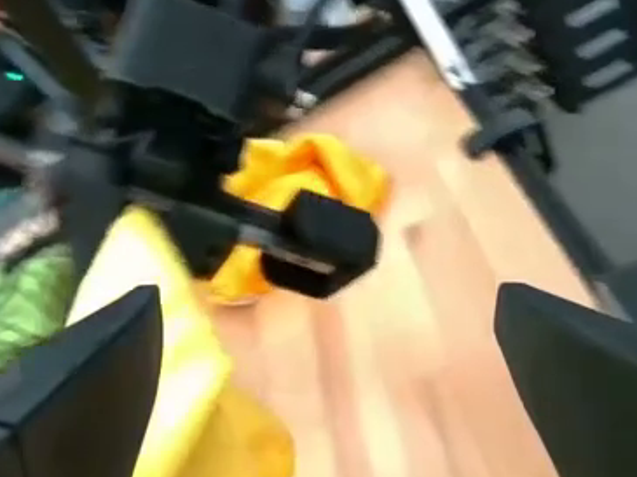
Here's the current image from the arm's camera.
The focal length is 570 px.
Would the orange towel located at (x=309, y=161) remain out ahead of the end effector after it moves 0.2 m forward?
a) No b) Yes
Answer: b
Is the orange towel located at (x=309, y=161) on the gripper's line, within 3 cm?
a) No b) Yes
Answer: a
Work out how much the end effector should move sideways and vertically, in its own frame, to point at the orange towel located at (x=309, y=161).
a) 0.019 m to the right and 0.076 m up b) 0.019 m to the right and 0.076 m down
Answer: b
